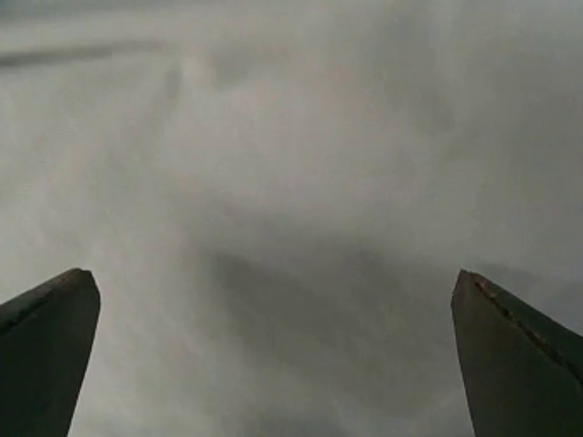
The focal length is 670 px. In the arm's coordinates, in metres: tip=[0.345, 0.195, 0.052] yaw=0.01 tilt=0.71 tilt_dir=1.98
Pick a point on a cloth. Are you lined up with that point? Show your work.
Cloth: pixel (274, 62)
Spot straight below the gripper: (325, 239)
Offset right in the image ≈ -0.014 m
Offset up in the image ≈ 0.048 m
Image right, in the arm's axes = (cos(yaw), sin(yaw)) = (cos(0.01), sin(0.01)) = (1.000, 0.010)
Image up, in the arm's axes = (-sin(yaw), cos(yaw)) = (-0.010, 1.000)
Move = offset right × image right + offset up × image up = -0.014 × (1.000, 0.010) + 0.048 × (-0.010, 1.000) = (-0.014, 0.048) m
Goal = tip + move = (0.345, 0.195) + (-0.014, 0.048) = (0.331, 0.243) m
Length of the move = √((-0.014)² + 0.048²) = 0.050 m
Lined up (within 0.02 m)? 0.050 ≥ 0.02, so no
